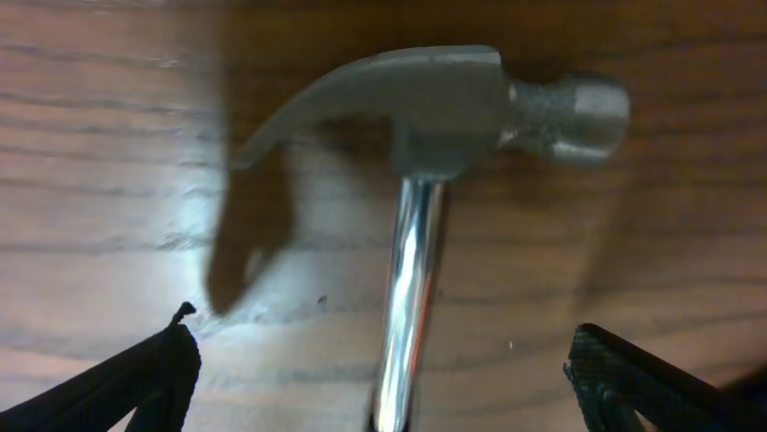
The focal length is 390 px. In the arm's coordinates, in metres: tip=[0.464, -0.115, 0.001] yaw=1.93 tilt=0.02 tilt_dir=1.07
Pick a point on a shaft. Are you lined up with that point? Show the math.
Shaft: pixel (406, 310)
Spot straight below the gripper: (378, 326)
Error right in the image ~ 0.007 m
Error up in the image ~ 0.007 m
Image right, in the arm's axes = (cos(yaw), sin(yaw)) = (cos(1.93), sin(1.93)) = (-0.352, 0.936)
Image up, in the arm's axes = (-sin(yaw), cos(yaw)) = (-0.936, -0.352)
Move = error right * image right + error up * image up = 0.007 * (-0.352, 0.936) + 0.007 * (-0.936, -0.352) = (-0.009, 0.004) m
Goal = tip + move = (0.464, -0.115) + (-0.009, 0.004) = (0.455, -0.111) m
Length of the move = sqrt((-0.009)**2 + 0.004**2) = 0.010 m
Lined up (within 0.02 m)? 0.010 < 0.02, so yes
